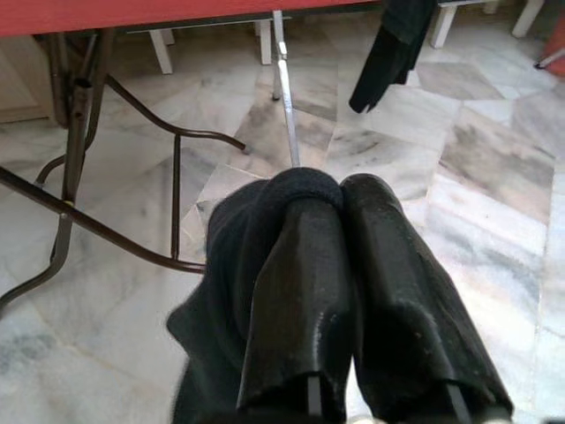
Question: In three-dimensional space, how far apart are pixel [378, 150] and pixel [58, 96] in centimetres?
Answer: approx. 84.1 centimeters

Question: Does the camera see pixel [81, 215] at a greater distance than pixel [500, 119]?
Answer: no

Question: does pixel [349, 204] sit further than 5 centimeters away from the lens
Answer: yes

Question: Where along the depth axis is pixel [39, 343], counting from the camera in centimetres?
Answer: approx. 75.1 centimeters

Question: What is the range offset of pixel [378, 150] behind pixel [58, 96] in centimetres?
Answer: approx. 54.8 centimeters

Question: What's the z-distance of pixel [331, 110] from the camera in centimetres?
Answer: approx. 121.6 centimeters

